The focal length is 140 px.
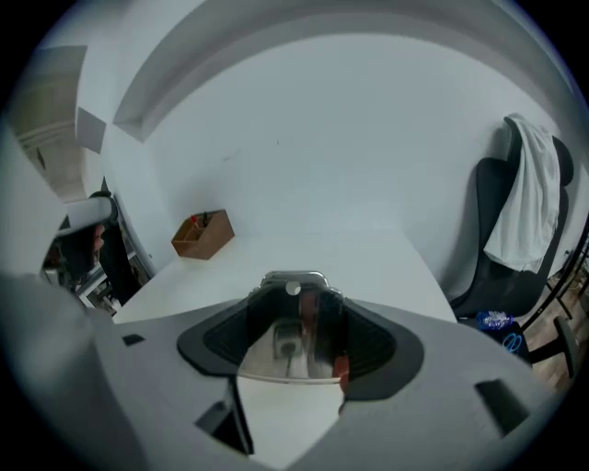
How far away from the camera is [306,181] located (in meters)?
0.378

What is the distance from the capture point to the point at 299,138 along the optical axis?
324 mm

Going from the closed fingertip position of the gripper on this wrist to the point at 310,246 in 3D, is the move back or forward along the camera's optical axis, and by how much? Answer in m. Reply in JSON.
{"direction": "forward", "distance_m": 0.300}

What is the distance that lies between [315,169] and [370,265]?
282mm

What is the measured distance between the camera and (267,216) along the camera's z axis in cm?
46.5

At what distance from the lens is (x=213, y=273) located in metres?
0.359

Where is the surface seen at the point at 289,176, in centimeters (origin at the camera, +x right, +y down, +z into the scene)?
(-1.7, -16.2, 38.1)

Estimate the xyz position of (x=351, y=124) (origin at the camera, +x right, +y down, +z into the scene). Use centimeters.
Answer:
(13.7, -26.6, 27.7)

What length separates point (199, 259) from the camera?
1.392ft

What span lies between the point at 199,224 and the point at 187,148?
30.1 cm

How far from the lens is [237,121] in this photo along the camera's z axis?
0.329m

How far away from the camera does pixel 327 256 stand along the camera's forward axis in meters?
0.356

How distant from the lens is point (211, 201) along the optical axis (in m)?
0.490

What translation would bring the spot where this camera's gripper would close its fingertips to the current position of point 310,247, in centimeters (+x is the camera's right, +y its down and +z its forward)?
(5.1, -0.9, 29.3)

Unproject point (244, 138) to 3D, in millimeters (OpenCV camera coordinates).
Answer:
(-151, -280, 351)

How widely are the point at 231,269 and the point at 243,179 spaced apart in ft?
0.928

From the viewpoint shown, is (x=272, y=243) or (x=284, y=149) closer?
(x=284, y=149)

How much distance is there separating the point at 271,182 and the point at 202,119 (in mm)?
339

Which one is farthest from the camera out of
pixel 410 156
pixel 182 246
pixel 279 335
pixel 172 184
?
pixel 172 184

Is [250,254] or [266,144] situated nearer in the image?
[266,144]

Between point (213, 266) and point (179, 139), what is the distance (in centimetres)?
51.1

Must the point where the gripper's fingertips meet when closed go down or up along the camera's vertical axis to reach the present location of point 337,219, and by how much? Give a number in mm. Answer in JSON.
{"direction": "up", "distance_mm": 94}

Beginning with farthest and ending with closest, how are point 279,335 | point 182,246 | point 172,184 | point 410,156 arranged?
point 172,184 > point 182,246 > point 410,156 > point 279,335

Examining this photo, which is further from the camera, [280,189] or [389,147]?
[280,189]

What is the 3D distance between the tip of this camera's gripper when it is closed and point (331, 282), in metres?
0.202

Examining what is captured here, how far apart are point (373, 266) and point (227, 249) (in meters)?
0.451

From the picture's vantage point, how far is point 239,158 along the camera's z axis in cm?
38.6
